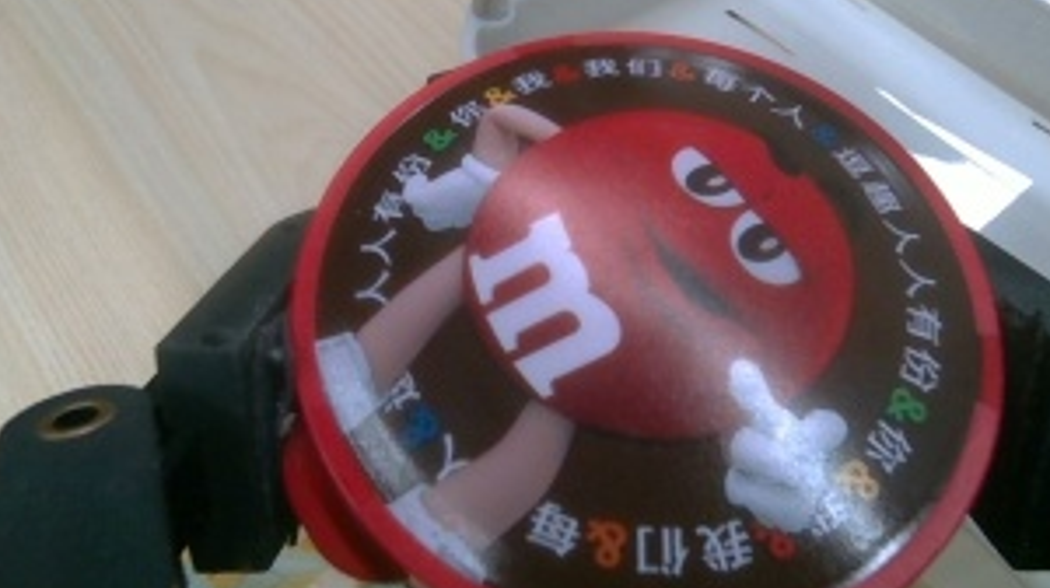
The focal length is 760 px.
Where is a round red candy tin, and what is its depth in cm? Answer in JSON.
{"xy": [642, 313], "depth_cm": 7.3}
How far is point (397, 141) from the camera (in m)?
0.083
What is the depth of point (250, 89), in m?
0.319
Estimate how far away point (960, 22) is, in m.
0.307
